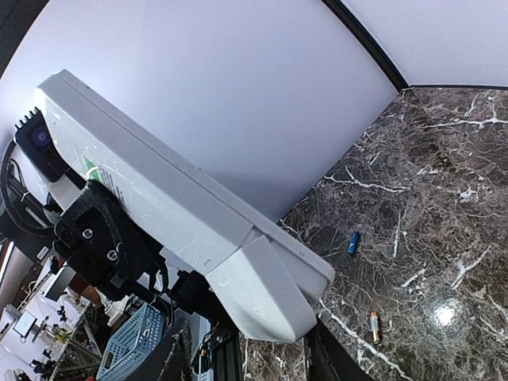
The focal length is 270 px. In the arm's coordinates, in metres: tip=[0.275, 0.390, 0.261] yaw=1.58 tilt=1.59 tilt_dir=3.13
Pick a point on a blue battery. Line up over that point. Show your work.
Blue battery: pixel (355, 237)
Spot straight below the gripper: (247, 329)
Error right in the picture ≈ 0.017 m
Error up in the picture ≈ 0.304 m
Picture right, in the arm's axes = (cos(yaw), sin(yaw)) = (cos(1.58), sin(1.58)) = (-0.009, 1.000)
Picture up, in the arm's axes = (-sin(yaw), cos(yaw)) = (-1.000, -0.009)
Move = error right × picture right + error up × picture up = 0.017 × (-0.009, 1.000) + 0.304 × (-1.000, -0.009) = (-0.304, 0.014) m
Target = tip + move = (0.275, 0.390) + (-0.304, 0.014) = (-0.029, 0.404) m
Length of the move = √((-0.304)² + 0.014²) = 0.304 m
Lined up before the move (within 0.02 m)? 0.304 ≥ 0.02, so no
